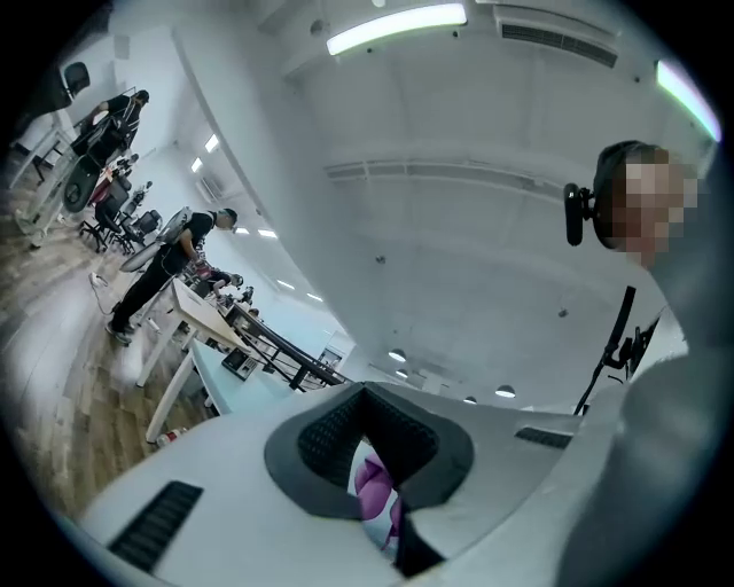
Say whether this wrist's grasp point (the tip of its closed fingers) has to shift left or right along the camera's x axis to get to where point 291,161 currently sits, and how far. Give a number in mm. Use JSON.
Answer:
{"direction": "left", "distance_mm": 1038}

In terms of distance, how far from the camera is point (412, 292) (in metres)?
3.842

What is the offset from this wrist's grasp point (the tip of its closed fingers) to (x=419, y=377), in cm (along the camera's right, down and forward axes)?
(195.7, 321.2, 592.7)

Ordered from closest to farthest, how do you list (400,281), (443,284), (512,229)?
(512,229), (443,284), (400,281)

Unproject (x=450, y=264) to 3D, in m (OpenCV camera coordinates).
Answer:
(1.443, -0.482, 2.835)

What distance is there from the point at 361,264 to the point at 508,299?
3.142m

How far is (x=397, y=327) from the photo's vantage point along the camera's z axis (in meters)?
5.090

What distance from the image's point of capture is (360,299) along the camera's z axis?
456.7 centimetres

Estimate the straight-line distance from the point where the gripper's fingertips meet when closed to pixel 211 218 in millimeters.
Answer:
2060

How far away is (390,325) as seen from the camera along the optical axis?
516.2cm

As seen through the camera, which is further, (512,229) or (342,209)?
(342,209)

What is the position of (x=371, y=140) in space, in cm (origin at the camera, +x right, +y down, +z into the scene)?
(4.7, -192.6, 178.7)

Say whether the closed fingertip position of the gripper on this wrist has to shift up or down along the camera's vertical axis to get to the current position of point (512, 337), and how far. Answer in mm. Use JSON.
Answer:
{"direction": "down", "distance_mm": 961}

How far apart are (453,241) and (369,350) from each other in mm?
5141

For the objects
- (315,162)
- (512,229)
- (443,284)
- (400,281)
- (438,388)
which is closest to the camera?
(512,229)

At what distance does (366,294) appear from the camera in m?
4.593

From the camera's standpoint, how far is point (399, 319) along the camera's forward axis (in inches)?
187.73

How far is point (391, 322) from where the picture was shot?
5070mm

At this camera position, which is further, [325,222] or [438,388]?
[438,388]

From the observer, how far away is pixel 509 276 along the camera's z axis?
2.331 metres

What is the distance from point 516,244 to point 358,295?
348.0 centimetres

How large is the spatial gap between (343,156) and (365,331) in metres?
4.684

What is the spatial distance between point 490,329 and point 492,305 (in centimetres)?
77.9

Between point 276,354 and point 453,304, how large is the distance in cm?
363.9

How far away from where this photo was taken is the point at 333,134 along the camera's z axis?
1.920 metres

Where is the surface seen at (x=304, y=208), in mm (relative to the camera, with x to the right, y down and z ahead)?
(-957, -1281, 2411)

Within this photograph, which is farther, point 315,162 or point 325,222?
point 325,222
